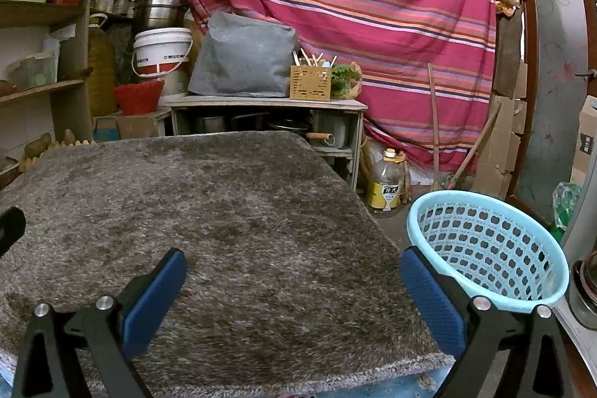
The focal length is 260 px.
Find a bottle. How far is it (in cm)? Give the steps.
Location: (386, 185)
Edges: (382, 216), (391, 148)
Size in the image = sqrt((391 - 382)^2 + (216 - 148)^2) = 69 px
Real size ≈ 33.6 cm
Distance from the camera = focal length * real size / size in the image = 260 * 33.6 / 69 = 126.6 cm
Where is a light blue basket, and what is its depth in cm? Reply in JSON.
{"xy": [475, 238], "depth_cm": 35.3}
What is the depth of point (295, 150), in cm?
52.3
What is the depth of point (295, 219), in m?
0.296
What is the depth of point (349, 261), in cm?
22.8
